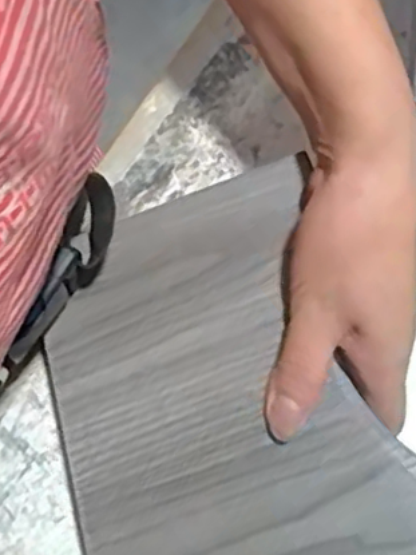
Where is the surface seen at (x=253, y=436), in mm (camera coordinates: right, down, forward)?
(19, 64, 336)

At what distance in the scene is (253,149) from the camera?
0.439 metres

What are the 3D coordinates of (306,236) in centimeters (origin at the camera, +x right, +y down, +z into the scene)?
(4.1, -1.8, 32.4)

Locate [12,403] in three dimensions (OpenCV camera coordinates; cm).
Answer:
(-9.5, 5.9, 38.6)

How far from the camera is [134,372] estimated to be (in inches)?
13.85

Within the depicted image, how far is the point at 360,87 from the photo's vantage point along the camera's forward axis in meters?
0.302

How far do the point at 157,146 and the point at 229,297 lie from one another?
12.4 cm

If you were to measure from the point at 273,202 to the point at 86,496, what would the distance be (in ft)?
0.500

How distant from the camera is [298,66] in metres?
0.317

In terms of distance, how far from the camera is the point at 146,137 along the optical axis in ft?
1.458

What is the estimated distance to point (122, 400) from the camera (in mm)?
351

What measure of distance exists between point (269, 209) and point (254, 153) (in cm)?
8.3

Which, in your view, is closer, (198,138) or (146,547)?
(146,547)

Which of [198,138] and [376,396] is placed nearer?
[376,396]

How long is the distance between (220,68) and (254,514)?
0.849 feet

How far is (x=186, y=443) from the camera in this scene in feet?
1.121

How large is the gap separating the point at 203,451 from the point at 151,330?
5.7 cm

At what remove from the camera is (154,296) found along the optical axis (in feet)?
1.195

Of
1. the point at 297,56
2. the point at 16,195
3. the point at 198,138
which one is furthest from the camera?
the point at 198,138

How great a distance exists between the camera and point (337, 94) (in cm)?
30.7

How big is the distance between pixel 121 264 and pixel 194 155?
0.316ft

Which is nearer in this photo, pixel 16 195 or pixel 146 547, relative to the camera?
pixel 16 195

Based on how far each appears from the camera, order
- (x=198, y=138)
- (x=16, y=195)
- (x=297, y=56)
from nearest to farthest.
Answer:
(x=16, y=195) < (x=297, y=56) < (x=198, y=138)
